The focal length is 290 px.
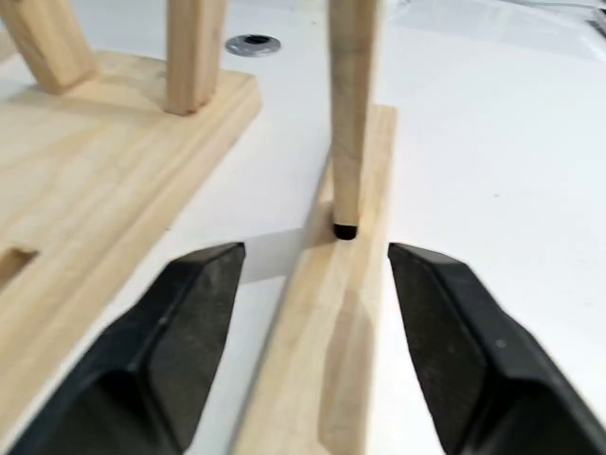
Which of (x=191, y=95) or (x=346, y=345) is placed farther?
(x=191, y=95)

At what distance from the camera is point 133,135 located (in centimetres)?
16.0

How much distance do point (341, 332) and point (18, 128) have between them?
0.208m

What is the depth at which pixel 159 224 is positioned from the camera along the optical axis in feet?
0.465

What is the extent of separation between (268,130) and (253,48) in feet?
0.512

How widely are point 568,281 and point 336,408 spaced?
0.451 ft

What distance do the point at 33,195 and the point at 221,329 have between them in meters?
0.120

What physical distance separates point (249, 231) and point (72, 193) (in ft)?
0.266

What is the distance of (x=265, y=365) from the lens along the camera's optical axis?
100 millimetres

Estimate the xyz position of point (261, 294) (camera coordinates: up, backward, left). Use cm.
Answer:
(-2.4, -13.0, 2.0)

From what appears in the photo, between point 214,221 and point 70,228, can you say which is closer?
point 70,228

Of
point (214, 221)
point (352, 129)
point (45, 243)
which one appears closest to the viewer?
point (352, 129)

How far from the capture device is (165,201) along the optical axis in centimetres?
14.2

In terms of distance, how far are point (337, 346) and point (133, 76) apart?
22.8cm

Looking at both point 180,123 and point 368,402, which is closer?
point 368,402

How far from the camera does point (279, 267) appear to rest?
139mm

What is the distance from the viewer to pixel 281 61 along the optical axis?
11.53 inches

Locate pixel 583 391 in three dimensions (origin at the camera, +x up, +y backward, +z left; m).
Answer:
(-0.059, -0.111, -0.110)

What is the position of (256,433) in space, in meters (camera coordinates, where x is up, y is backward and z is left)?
(-0.058, -0.087, 0.015)

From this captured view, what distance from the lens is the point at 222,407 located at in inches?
4.03

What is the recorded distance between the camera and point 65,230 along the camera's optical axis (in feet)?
0.388

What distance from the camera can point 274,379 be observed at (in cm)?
9.6

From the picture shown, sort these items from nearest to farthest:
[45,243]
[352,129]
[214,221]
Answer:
[352,129] → [45,243] → [214,221]
